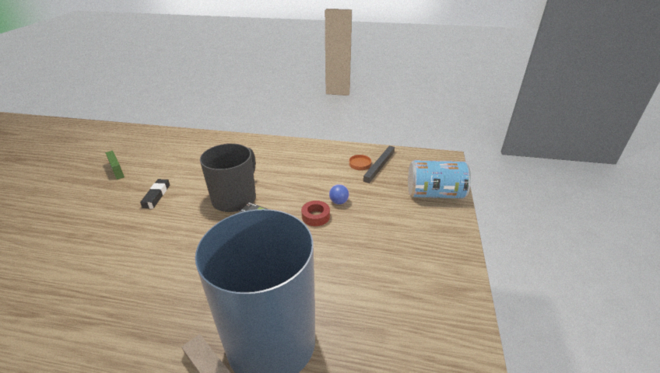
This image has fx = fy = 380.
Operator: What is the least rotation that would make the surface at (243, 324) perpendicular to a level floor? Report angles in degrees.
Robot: 1
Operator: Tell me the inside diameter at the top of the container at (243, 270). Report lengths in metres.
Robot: 0.12
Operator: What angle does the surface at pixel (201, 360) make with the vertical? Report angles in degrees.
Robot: 90
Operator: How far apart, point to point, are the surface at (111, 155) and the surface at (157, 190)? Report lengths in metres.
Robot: 0.18
